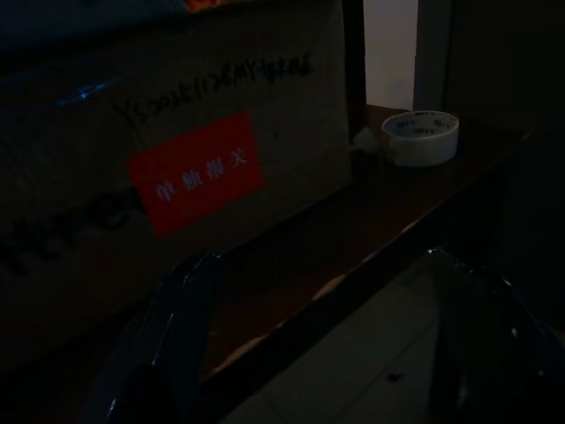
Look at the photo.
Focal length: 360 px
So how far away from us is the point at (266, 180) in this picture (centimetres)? I'd estimate 32.8 centimetres.
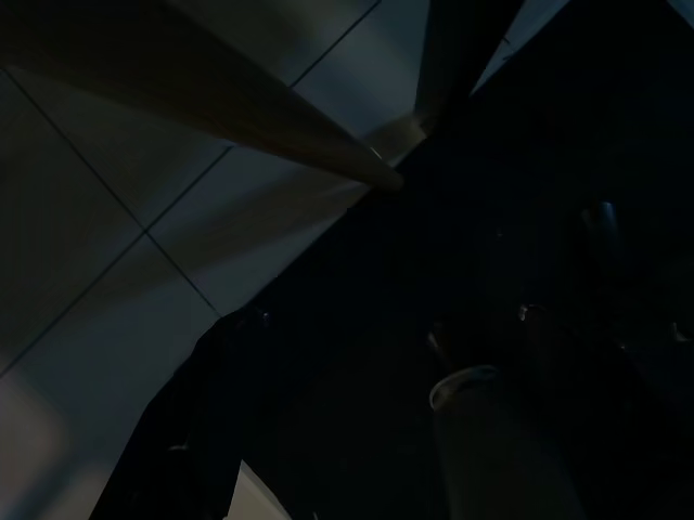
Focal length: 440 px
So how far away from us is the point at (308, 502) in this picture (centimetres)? I'd estimate 71.4 centimetres.
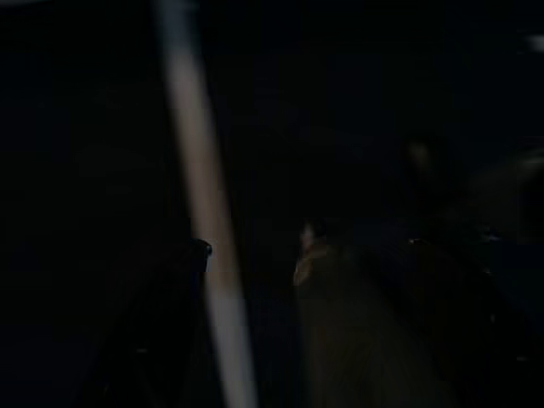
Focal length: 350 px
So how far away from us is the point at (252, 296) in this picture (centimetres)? I'd estimate 66.8 centimetres.
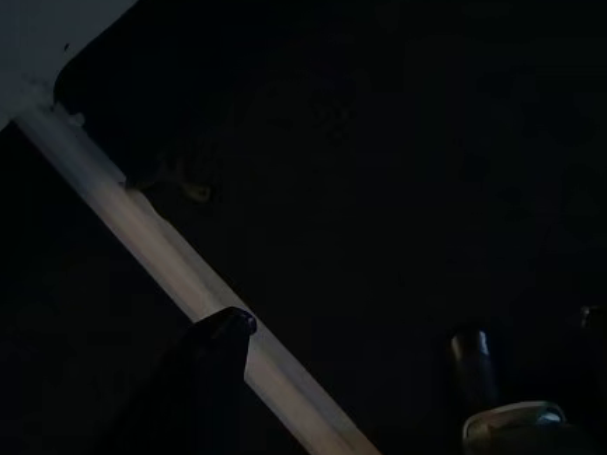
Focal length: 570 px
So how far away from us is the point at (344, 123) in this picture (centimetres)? I'd estimate 68.7 centimetres.
